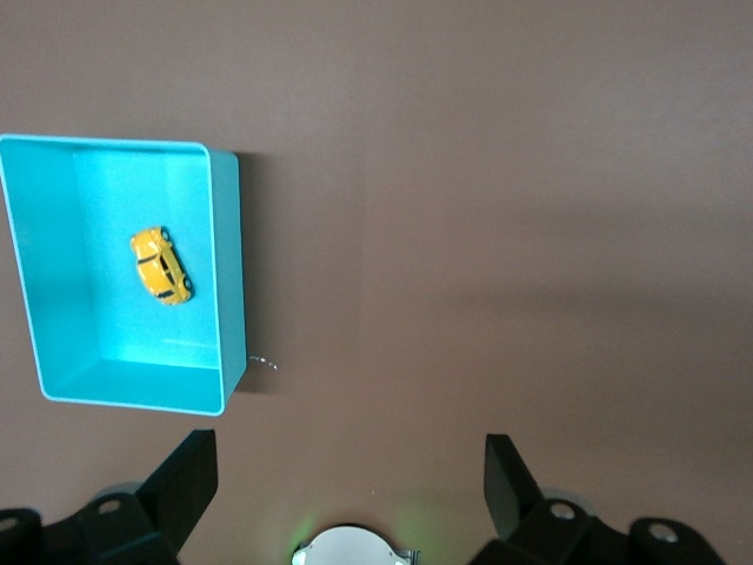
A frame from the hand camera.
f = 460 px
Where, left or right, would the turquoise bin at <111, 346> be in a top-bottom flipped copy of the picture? left
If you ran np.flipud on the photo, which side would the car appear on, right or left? left
